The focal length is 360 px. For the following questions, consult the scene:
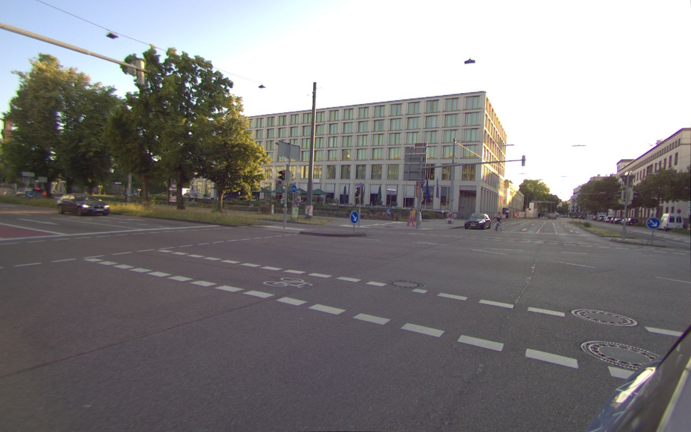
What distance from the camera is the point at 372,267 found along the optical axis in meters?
8.68

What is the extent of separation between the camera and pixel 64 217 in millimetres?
21810

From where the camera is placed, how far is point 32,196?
38.4 m

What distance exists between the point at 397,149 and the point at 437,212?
21521 mm

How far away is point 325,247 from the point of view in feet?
40.2

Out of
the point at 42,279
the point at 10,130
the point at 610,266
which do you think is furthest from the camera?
the point at 10,130

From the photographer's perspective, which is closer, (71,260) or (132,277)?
(132,277)

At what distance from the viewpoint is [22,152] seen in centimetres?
5216

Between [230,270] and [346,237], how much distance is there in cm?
905

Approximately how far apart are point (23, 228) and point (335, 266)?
1533 cm

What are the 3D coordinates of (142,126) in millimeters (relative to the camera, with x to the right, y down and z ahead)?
(-23833, -9847, 42850)

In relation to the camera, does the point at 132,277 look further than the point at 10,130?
No

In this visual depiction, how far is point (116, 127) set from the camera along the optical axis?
132 ft

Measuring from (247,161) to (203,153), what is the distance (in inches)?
221

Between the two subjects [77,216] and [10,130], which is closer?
[77,216]

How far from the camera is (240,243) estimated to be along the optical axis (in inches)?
499

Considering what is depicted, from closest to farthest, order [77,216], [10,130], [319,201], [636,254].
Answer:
[636,254] → [77,216] → [10,130] → [319,201]

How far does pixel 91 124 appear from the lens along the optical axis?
159ft

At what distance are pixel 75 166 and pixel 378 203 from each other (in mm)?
48108

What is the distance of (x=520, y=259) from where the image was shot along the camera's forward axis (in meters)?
11.1

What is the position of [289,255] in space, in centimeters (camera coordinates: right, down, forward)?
(-145, 121, 1022)

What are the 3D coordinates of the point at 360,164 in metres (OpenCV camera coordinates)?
(4.29, -9.92, 77.94)

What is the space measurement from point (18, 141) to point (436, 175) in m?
67.7
